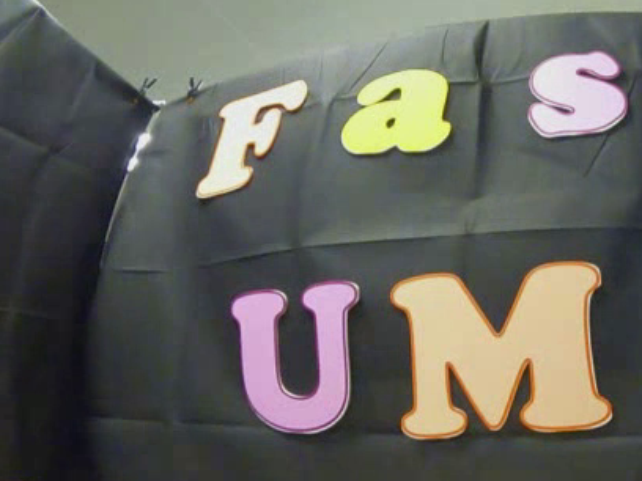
Input: Say how far the point at (532, 356) is from the point at (611, 423). In cm, please. Format: JSON
Output: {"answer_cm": 11.2}
Input: Tell me the distance from the viewpoint to the point at (307, 216). In cm, please. Format: JSON
Output: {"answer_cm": 63.4}
Input: What is the depth value of the point at (611, 423)? In cm, please. Format: JSON
Output: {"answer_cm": 39.1}
Input: Report the point-to-point distance between the point at (641, 422) and the point at (307, 216). In cm, please. Format: JSON
Output: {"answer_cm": 46.8}
Input: How much extra distance from the camera does the point at (202, 368) have compared with the point at (641, 422)? In cm, please. Format: JSON
Output: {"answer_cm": 26.9}
